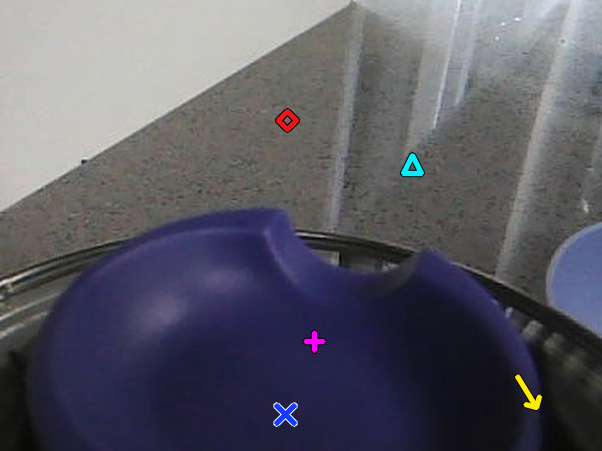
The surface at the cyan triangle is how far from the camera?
514 millimeters.
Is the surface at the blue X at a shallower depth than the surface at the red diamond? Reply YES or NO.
YES.
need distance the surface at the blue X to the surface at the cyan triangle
418 millimeters.
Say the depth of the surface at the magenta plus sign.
114 millimeters.
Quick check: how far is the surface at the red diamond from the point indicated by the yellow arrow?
448 millimeters.
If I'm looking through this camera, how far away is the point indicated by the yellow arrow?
102 millimeters.
